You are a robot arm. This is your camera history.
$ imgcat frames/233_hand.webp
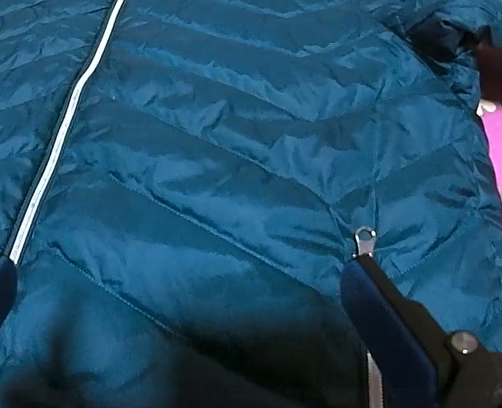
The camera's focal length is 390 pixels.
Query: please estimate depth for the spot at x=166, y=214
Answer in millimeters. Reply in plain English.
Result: The depth of the spot at x=166, y=214 is 181 mm.
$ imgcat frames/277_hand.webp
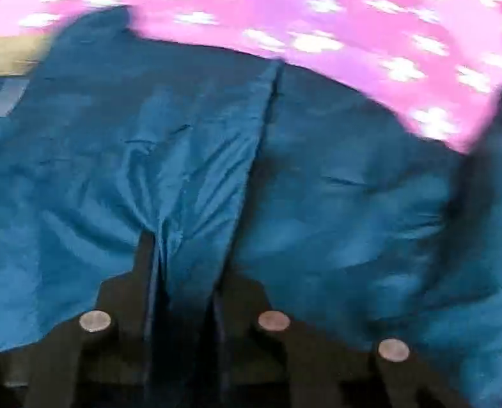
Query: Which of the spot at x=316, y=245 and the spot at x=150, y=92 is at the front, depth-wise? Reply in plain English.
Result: The spot at x=316, y=245 and the spot at x=150, y=92 differ in depth, and the closer of them is the spot at x=316, y=245.
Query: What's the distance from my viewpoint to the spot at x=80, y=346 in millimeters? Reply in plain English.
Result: The range from the camera to the spot at x=80, y=346 is 68 mm.
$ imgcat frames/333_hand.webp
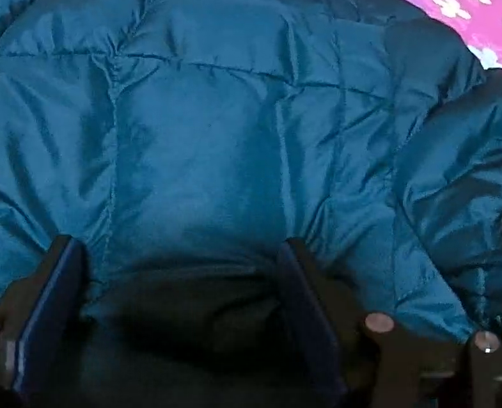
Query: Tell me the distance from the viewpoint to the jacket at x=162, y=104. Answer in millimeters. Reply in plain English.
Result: The jacket at x=162, y=104 is at a depth of 121 mm.
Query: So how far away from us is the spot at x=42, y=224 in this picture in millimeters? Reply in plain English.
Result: From the lens, the spot at x=42, y=224 is about 107 mm away.
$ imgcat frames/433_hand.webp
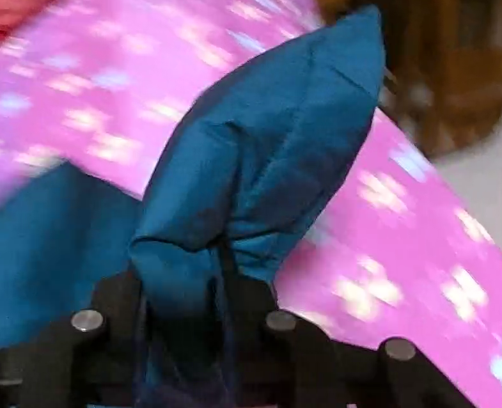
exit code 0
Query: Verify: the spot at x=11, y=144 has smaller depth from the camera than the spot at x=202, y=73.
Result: yes
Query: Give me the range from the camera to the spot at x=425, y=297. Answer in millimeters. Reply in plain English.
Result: The distance between the lens and the spot at x=425, y=297 is 277 mm.
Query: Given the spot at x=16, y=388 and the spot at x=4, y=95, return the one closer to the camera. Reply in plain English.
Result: For the spot at x=16, y=388 versus the spot at x=4, y=95, closer to the camera is the spot at x=16, y=388.
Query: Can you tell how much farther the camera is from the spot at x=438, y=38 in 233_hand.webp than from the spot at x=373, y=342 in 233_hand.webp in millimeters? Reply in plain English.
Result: The camera's distance to the spot at x=438, y=38 in 233_hand.webp is greater than its distance to the spot at x=373, y=342 in 233_hand.webp by 133 mm.
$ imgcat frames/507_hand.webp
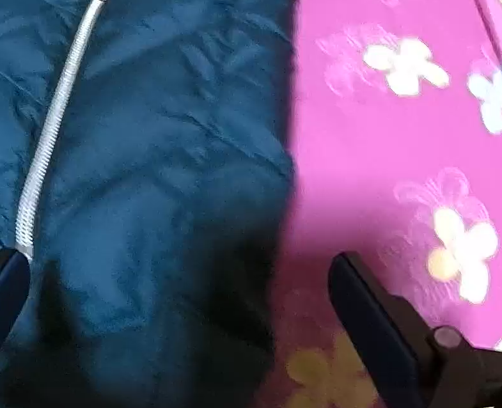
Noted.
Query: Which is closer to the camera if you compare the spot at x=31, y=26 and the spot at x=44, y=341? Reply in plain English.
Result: Comparing the spot at x=31, y=26 and the spot at x=44, y=341, the smaller distance from the camera belongs to the spot at x=44, y=341.
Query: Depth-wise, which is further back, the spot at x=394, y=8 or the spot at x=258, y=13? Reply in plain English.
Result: Of the spot at x=394, y=8 and the spot at x=258, y=13, the more remote from the camera is the spot at x=394, y=8.
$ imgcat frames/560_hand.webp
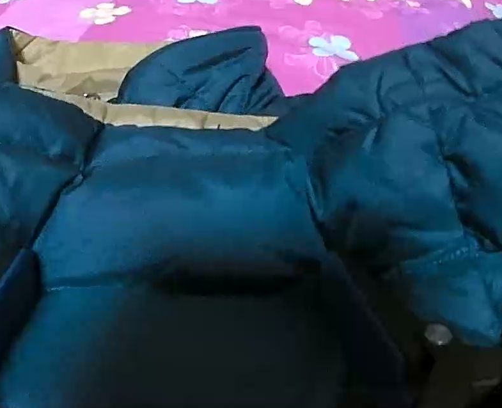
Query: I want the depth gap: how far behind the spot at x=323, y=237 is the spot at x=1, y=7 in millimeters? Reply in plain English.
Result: The spot at x=1, y=7 is farther from the camera than the spot at x=323, y=237 by 171 mm.
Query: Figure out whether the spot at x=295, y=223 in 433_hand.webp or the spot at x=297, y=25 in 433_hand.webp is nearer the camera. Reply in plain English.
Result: Of the spot at x=297, y=25 in 433_hand.webp and the spot at x=295, y=223 in 433_hand.webp, the camera is closer to the spot at x=295, y=223 in 433_hand.webp.
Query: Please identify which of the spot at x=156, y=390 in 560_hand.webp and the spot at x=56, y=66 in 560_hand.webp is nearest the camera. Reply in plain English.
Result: Between the spot at x=156, y=390 in 560_hand.webp and the spot at x=56, y=66 in 560_hand.webp, the one closer to the camera is the spot at x=156, y=390 in 560_hand.webp.
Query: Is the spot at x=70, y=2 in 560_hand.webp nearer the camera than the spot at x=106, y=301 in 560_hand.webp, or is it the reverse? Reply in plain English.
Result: From the camera's viewpoint, the closer of the spot at x=70, y=2 in 560_hand.webp and the spot at x=106, y=301 in 560_hand.webp is the spot at x=106, y=301 in 560_hand.webp.
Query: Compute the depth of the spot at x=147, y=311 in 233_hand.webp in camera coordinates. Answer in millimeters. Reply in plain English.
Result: The camera sees the spot at x=147, y=311 in 233_hand.webp at a depth of 157 mm.
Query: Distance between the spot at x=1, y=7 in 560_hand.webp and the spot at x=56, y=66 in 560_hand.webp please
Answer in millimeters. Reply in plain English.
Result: The segment joining the spot at x=1, y=7 in 560_hand.webp and the spot at x=56, y=66 in 560_hand.webp has a length of 188 mm.
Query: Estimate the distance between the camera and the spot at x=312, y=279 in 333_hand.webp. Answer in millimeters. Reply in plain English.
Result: The spot at x=312, y=279 in 333_hand.webp is at a depth of 96 mm.
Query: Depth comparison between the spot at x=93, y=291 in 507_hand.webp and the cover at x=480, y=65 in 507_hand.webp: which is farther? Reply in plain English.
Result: Looking at the spot at x=93, y=291 in 507_hand.webp and the cover at x=480, y=65 in 507_hand.webp, the one further back is the cover at x=480, y=65 in 507_hand.webp.
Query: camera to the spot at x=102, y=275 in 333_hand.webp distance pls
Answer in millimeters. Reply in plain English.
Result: The distance from the camera to the spot at x=102, y=275 in 333_hand.webp comes out to 108 mm.
